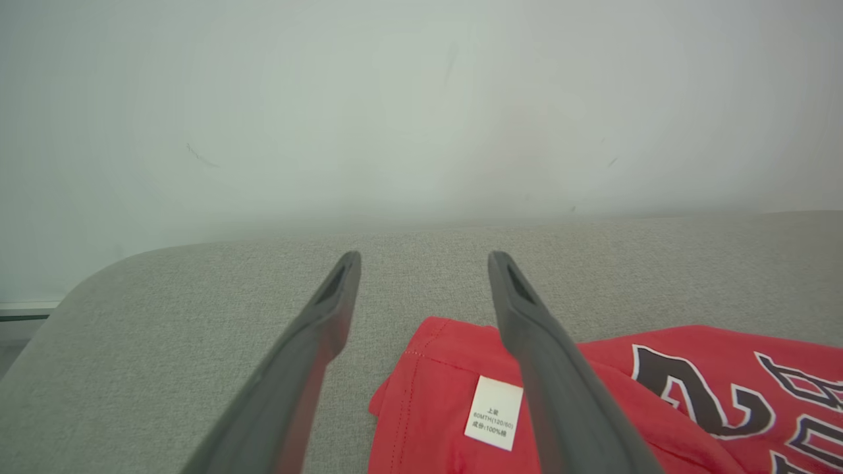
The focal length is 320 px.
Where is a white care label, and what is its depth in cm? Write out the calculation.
Pixel: (496, 405)
Edges: (487, 443), (503, 382)
Span in the image = √((503 − 487)² + (443 − 382)²) = 63 px
Real span ≈ 3.4 cm
Distance from the camera = focal length × real span ÷ span in the image = 320 × 3.4 ÷ 63 = 17.3 cm
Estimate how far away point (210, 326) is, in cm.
23.3
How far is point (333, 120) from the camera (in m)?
0.372
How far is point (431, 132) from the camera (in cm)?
39.5
